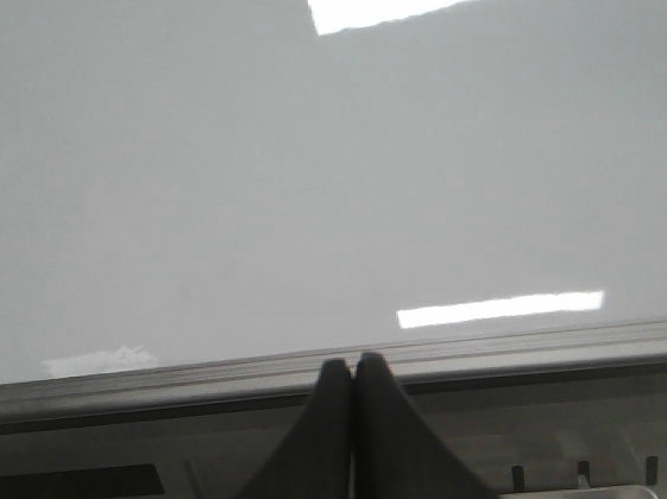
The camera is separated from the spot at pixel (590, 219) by 28.7 centimeters.
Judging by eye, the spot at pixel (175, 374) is 32.0 centimeters from the camera.
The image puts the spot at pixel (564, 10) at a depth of 29.8 centimeters.
